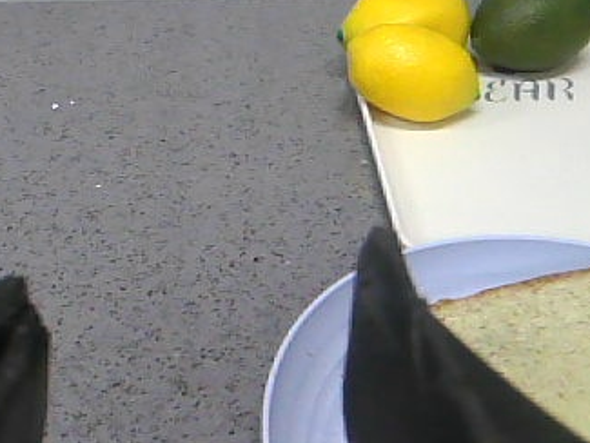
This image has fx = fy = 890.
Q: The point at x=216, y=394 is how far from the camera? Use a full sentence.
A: From the lens, the point at x=216, y=394 is about 37.9 centimetres away.
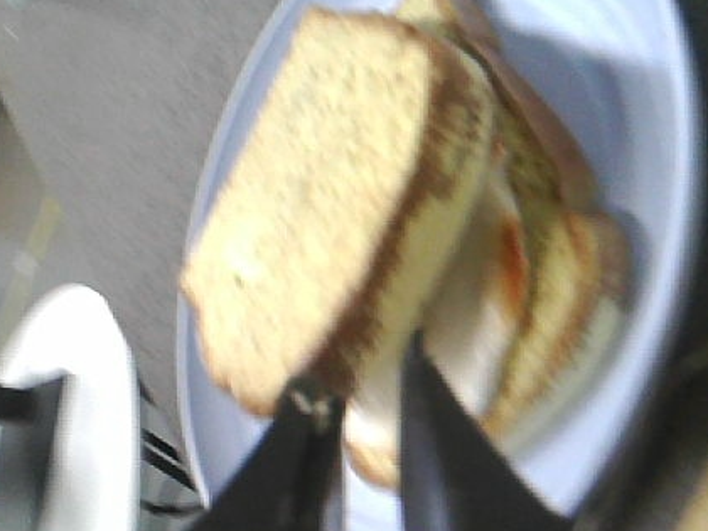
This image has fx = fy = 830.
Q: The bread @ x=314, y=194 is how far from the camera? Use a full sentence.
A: From the lens, the bread @ x=314, y=194 is about 20.2 centimetres away.
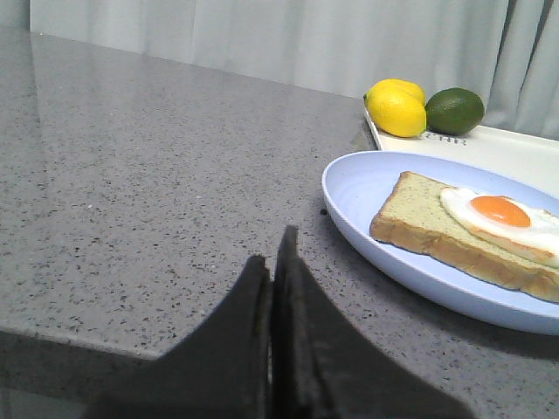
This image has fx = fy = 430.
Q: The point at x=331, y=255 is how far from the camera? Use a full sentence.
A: From the lens, the point at x=331, y=255 is about 28.4 centimetres away.
